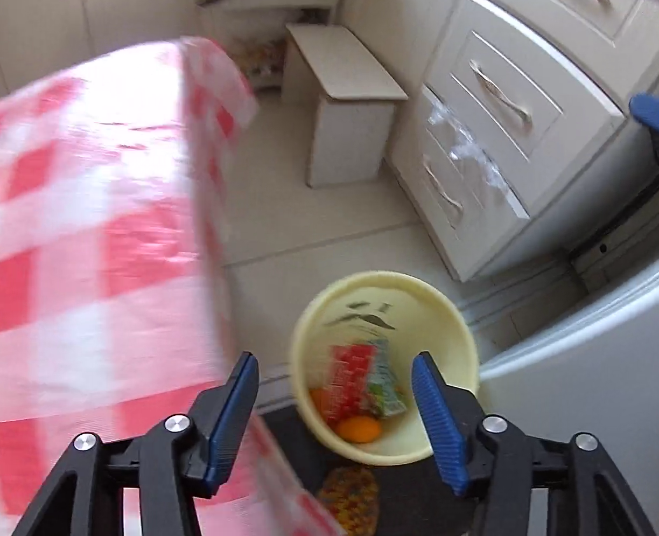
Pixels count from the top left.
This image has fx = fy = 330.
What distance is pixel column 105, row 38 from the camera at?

69.3 centimetres

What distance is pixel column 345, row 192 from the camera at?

79.1 centimetres

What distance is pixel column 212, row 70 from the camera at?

40.7 centimetres

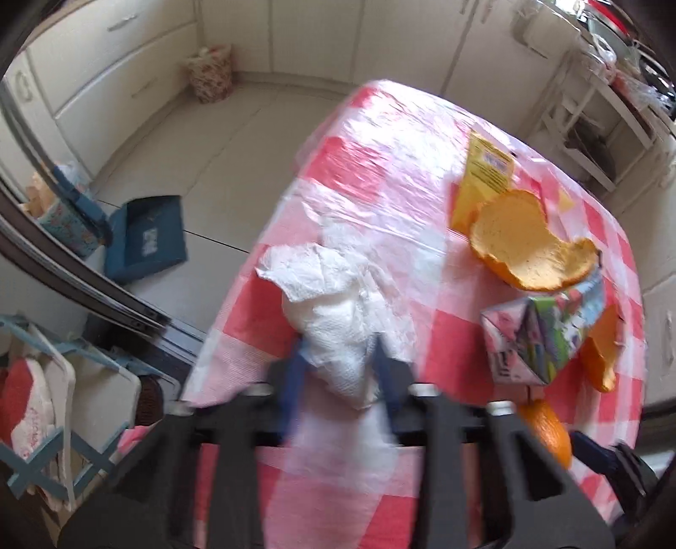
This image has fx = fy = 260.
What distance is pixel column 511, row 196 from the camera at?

14.9 centimetres

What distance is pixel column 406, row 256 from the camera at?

15.9 centimetres

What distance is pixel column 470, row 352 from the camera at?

13.9 centimetres

